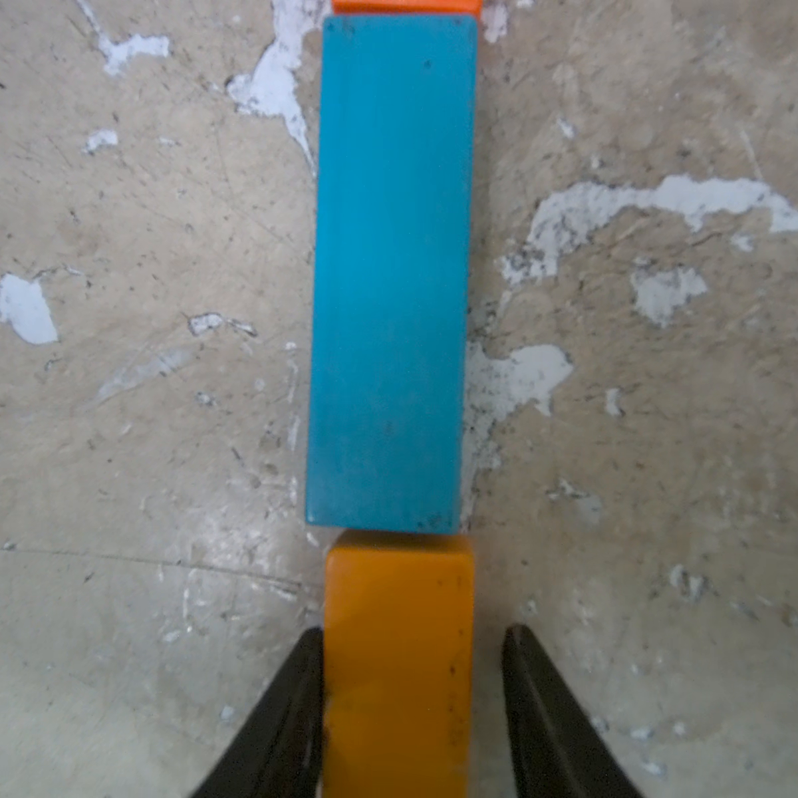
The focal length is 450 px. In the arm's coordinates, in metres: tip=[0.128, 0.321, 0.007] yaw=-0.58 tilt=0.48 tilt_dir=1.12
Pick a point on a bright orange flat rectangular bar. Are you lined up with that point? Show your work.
Bright orange flat rectangular bar: at (399, 658)
Spot straight below the gripper: (413, 654)
Offset right in the image ≈ -0.002 m
Offset up in the image ≈ 0.006 m
Image right, in the arm's axes = (cos(yaw), sin(yaw)) = (cos(-0.58), sin(-0.58)) = (0.836, -0.548)
Image up, in the arm's axes = (-sin(yaw), cos(yaw)) = (0.548, 0.836)
Move = offset right · image right + offset up · image up = -0.002 · (0.836, -0.548) + 0.006 · (0.548, 0.836) = (0.002, 0.006) m
New position = tip + move = (0.128, 0.321) + (0.002, 0.006) = (0.130, 0.327) m
Distance to move = √(0.002² + 0.006²) = 0.006 m
Lined up (within 0.02 m)? 0.006 < 0.02, so yes
